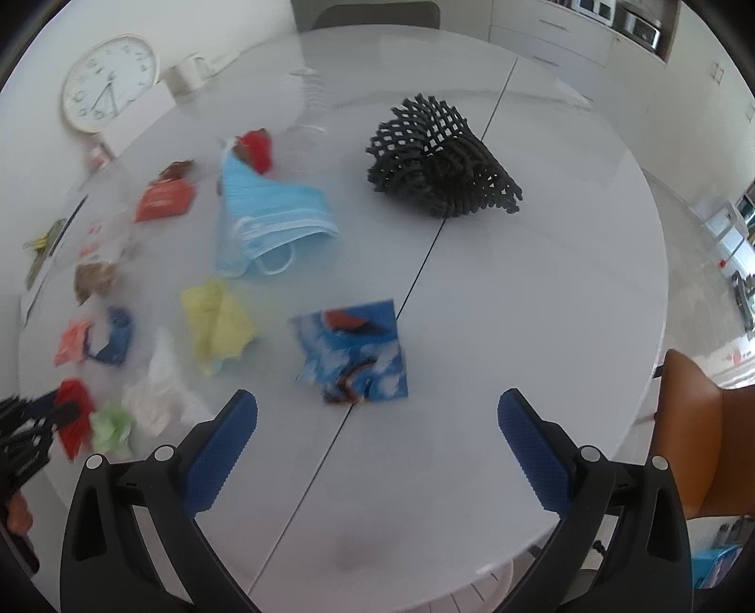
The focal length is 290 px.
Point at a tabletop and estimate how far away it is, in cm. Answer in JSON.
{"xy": [519, 307], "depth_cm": 17.9}
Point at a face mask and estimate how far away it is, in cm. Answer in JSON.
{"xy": [268, 212], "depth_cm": 16.4}
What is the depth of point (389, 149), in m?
0.183
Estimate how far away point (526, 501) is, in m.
0.129
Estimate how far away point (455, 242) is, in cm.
20.2
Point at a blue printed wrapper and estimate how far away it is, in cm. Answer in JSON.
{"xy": [354, 354], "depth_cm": 13.6}
